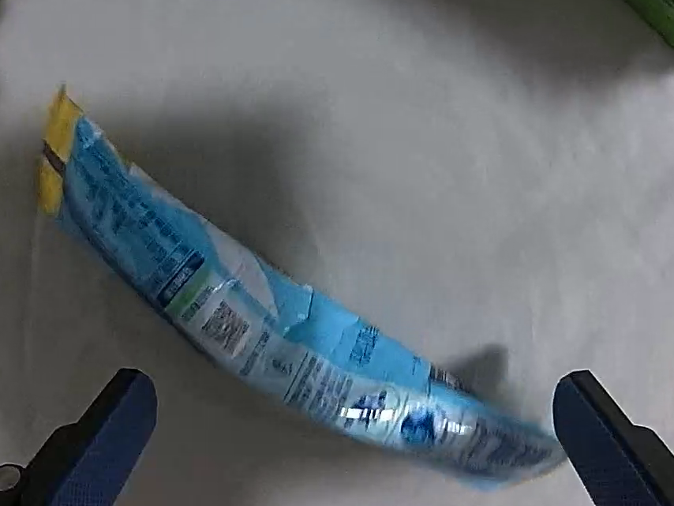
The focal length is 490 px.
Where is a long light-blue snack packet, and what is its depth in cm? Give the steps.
Location: (215, 284)
Edges: (239, 379), (304, 285)
Span in the image = sqrt((304 - 239)**2 + (379 - 285)**2) = 114 px
Physical span ~ 2.5 cm
Depth = focal length * physical span / span in the image = 490 * 2.5 / 114 = 10.7 cm
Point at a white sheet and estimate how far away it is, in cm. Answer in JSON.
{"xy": [594, 189], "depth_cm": 11.8}
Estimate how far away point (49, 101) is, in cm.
10.1
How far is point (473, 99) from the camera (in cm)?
11.2
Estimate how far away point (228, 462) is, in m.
0.119
